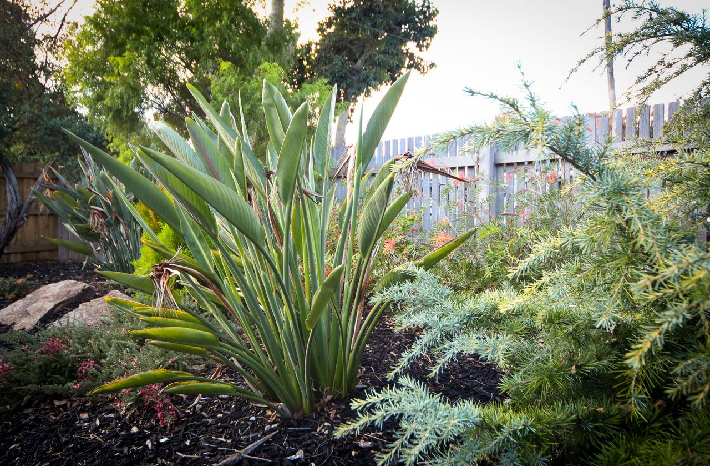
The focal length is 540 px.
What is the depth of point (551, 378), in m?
1.92
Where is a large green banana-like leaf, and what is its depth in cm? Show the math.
Position in the image: (216, 196)
Endpoints: (152, 151), (264, 236)
Span in pixels = sqrt((264 - 152)**2 + (236 - 151)**2) = 141 px
Real span ~ 52.0 cm
Distance = focal length * real span / span in pixels = 540 * 52.0 / 141 = 199.1 cm
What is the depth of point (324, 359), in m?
2.55
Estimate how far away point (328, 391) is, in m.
2.60
